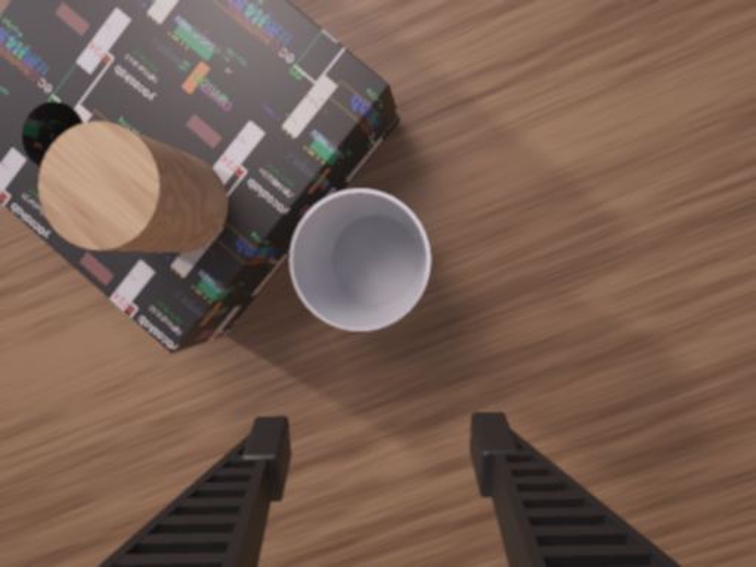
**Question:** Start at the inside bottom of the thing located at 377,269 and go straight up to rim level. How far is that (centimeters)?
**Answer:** 5.1cm

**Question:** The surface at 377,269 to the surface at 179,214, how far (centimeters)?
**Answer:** 9.9cm

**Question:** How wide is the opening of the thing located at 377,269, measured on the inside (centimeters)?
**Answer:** 4.7cm

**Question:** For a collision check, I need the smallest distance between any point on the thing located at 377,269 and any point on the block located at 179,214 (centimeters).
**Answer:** 0.7cm

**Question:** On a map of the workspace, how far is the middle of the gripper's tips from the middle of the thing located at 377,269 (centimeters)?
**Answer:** 4.3cm

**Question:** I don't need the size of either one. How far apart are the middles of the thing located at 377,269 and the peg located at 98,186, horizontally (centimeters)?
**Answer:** 6.9cm

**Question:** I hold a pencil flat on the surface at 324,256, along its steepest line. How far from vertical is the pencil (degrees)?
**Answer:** 8°

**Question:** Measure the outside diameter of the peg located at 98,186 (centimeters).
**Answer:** 3.5cm

